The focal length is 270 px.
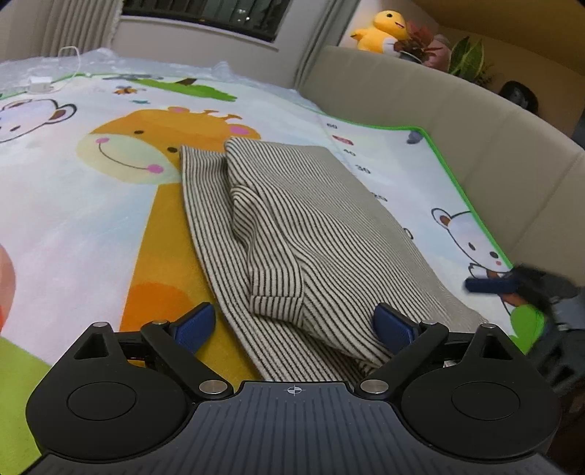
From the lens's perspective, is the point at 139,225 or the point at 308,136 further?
the point at 308,136

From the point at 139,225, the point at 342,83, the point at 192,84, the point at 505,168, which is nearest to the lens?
the point at 139,225

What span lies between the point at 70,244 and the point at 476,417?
215 millimetres

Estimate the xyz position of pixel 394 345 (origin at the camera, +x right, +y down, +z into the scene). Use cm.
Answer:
(4.7, 4.9, 11.6)

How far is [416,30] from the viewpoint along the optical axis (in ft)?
2.478

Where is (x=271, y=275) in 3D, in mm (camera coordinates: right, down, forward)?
(-12, 18, 150)

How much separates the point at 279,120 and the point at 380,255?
0.462 m

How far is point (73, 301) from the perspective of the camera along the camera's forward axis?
11.2 cm

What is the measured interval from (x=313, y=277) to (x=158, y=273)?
0.095 m

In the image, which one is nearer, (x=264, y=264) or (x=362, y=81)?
(x=264, y=264)

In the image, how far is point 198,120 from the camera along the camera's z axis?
14.29 inches

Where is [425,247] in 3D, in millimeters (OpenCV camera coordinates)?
(176, 8, 336)

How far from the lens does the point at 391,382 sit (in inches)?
2.50

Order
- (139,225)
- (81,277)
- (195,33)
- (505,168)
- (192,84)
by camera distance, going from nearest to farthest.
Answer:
1. (81,277)
2. (139,225)
3. (505,168)
4. (192,84)
5. (195,33)

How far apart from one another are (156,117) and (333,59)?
1046mm

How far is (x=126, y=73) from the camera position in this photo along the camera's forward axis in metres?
0.552

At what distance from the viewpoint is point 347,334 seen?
0.129 m

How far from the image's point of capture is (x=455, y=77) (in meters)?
0.532

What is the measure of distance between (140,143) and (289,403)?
0.314 m

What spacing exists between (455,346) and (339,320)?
0.205 ft

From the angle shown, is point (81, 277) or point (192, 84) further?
point (192, 84)

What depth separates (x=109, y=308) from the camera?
12.2 cm

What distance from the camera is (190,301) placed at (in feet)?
0.489
